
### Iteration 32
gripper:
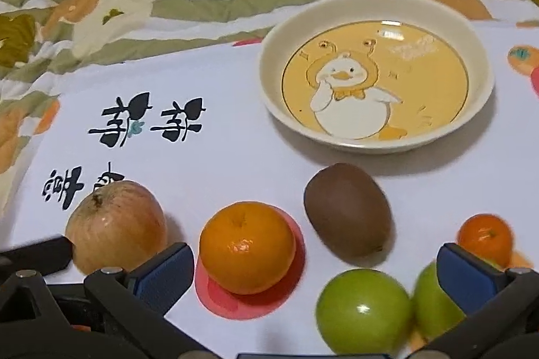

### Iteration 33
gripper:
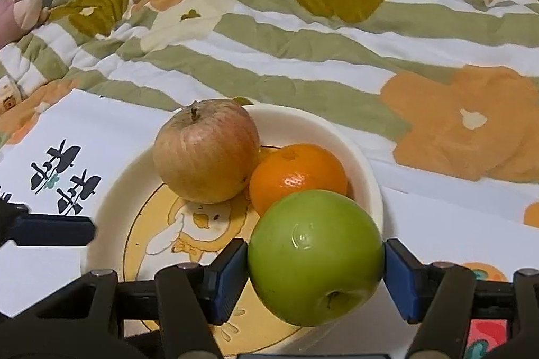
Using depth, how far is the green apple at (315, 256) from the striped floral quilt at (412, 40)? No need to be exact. 61 cm
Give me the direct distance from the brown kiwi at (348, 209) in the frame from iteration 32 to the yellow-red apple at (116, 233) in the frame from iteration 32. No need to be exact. 14 cm
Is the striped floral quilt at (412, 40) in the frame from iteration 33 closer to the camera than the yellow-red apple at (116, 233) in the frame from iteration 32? no
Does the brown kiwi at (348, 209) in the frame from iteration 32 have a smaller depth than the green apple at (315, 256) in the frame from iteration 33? no
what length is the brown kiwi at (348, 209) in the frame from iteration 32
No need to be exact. 7 cm
